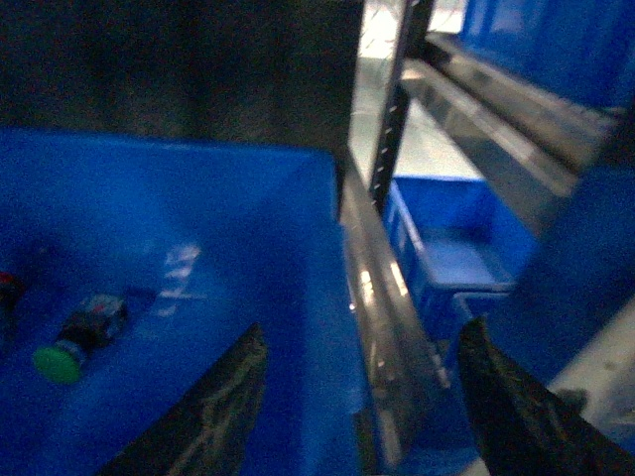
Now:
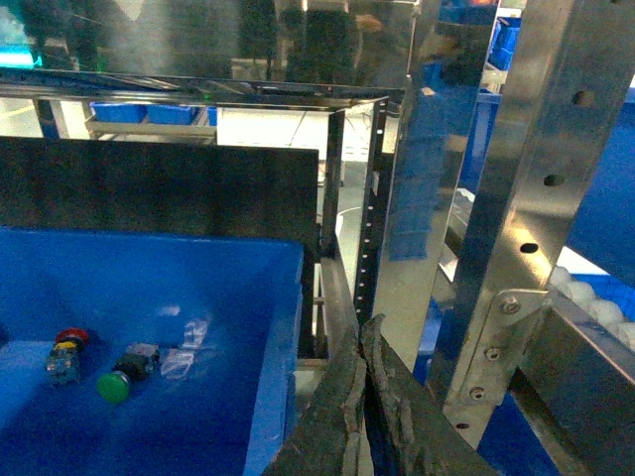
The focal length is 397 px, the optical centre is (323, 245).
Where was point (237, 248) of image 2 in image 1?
[232, 159]
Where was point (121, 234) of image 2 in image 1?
[47, 133]
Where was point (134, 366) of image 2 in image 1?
[88, 332]
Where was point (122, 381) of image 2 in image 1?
[71, 355]
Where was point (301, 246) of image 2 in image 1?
[330, 157]
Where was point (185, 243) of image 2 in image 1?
[150, 150]
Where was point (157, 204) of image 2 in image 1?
[100, 85]
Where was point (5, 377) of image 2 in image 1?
out of view
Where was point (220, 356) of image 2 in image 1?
[212, 309]
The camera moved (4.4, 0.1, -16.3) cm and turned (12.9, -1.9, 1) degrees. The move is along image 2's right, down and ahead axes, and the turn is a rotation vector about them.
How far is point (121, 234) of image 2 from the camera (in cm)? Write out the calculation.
Match in image 1: (47, 133)
Lens distortion: small
Corrected for the turn = (47, 133) rotated by (-12.9, 1.9, -1) degrees = (74, 231)
Parallax in x = 74 - 121 = -47 px
Pixels from centre = 74 - 323 = -249 px
Depth = (focal length * move right - pixels from centre * move ahead) / parallax = (397 * 4.4 - (-249) * (-16.3)) / (-47) = (1746.8 - 4058.7) / (-47) = -2311.9 / (-47) = 49.2 cm
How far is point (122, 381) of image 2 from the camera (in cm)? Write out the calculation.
Match in image 1: (71, 355)
Lens distortion: small
Corrected for the turn = (71, 355) rotated by (-12.9, 1.9, -1) degrees = (69, 461)
Parallax in y = 461 - 381 = 80 px
Pixels from centre = 461 - 245 = 216 px
Depth = (focal length * move down - pixels from centre * move ahead) / parallax = (397 * 0.1 - 216 * (-16.3)) / 80 = (39.7 - (-3520.8)) / 80 = 3560.5 / 80 = 44.5 cm
